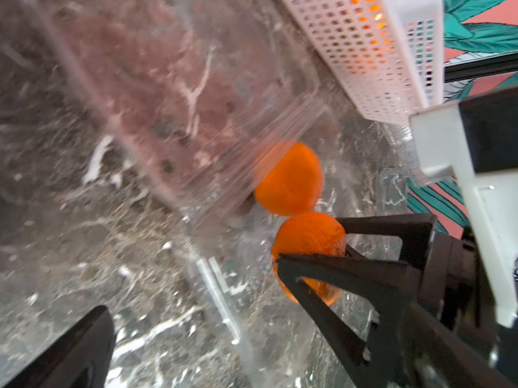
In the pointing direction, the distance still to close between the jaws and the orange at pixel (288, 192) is one hundred twenty-two millimetres.
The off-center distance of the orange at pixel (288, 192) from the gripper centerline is twenty-six millimetres right.
